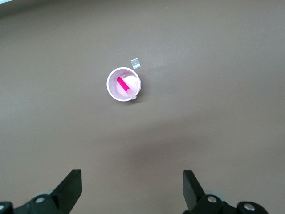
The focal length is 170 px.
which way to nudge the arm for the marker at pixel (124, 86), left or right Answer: My answer: left.
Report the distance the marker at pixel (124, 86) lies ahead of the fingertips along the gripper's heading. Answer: Still 0.356 m.
